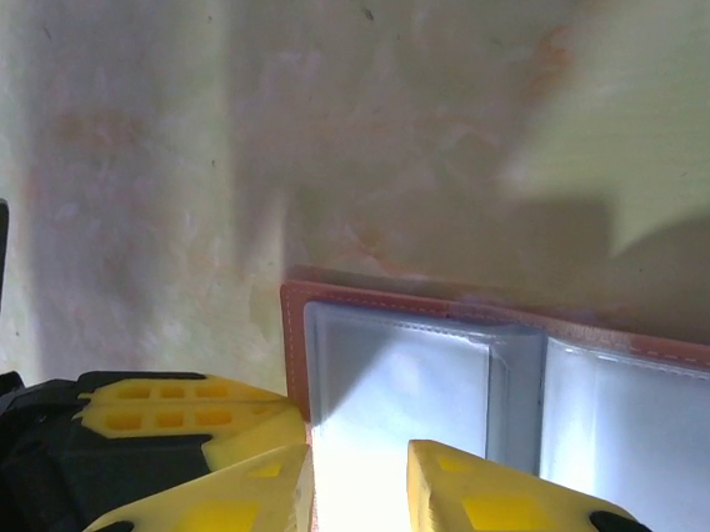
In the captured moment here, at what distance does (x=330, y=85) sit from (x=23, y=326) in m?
0.312

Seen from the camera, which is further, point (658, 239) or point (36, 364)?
point (36, 364)

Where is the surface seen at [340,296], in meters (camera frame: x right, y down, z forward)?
(-0.004, 0.009, 0.148)

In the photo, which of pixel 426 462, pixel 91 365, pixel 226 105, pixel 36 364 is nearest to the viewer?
pixel 426 462

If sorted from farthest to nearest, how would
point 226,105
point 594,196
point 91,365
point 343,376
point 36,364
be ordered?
point 36,364
point 91,365
point 226,105
point 343,376
point 594,196

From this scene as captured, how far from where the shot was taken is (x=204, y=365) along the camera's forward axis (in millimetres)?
205

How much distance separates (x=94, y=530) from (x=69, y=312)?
257 mm

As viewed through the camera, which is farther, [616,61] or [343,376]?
[343,376]

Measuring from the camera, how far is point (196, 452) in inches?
4.85

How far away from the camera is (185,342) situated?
0.692ft

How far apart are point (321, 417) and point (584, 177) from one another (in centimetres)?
10.1

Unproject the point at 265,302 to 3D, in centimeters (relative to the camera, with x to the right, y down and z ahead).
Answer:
(-3.2, 1.3, 17.4)

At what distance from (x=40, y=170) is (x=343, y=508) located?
0.246 m

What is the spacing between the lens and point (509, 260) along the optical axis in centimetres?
11.7

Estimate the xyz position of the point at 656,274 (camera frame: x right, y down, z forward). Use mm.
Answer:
(62, 2, 99)

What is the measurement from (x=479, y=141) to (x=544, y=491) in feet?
0.256

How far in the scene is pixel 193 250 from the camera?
195 mm

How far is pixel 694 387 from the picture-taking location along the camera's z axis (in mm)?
89

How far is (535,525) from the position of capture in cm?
6.5

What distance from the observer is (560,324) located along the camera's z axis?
0.109 meters

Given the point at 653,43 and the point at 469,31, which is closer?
the point at 653,43

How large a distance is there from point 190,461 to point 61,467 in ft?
0.097

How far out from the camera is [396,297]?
0.447 feet
